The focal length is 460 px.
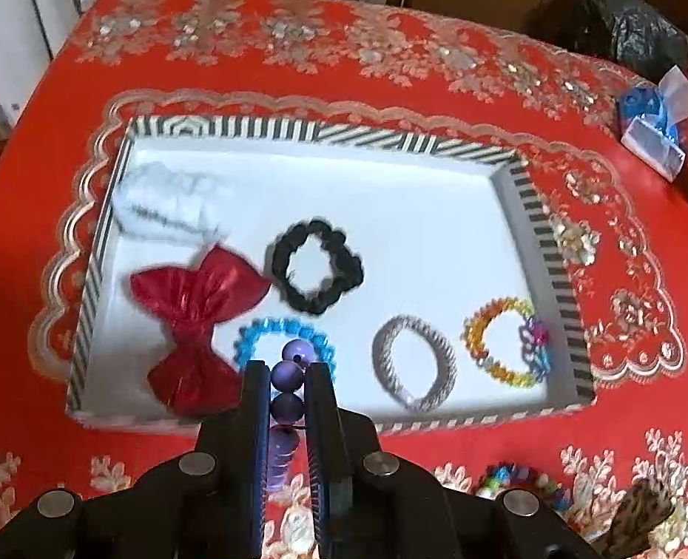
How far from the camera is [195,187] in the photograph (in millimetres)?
289

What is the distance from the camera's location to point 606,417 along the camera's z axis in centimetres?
31.3

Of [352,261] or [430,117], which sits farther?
[430,117]

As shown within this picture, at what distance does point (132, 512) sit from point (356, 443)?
0.05 m

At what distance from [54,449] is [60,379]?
0.04 m

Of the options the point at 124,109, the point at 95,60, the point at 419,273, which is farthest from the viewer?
the point at 95,60

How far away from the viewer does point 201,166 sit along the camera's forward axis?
0.34 m

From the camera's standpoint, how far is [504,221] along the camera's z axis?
0.38 meters

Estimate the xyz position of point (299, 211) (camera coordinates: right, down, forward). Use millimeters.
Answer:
(-32, -50, 335)

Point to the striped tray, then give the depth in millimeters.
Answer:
(534,205), 358 millimeters

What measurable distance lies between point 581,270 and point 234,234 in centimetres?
30.5

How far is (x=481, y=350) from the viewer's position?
308mm

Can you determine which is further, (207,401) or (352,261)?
(352,261)

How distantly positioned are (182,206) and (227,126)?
0.09 metres

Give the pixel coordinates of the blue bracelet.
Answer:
[253,337]

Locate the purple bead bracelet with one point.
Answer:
(288,378)

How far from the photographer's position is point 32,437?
8.47 inches

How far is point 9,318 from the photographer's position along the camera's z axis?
24.6 cm

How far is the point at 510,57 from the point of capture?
1.846 feet

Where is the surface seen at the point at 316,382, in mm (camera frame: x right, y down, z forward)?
(-6, 24, 104)
